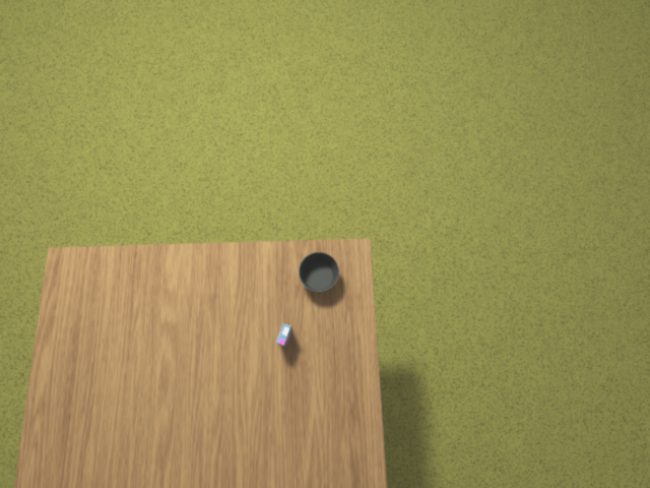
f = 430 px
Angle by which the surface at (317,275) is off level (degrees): 0 deg
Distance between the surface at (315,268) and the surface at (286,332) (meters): 0.20m
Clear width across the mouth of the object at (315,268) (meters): 0.10m
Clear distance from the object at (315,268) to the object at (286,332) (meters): 0.10m
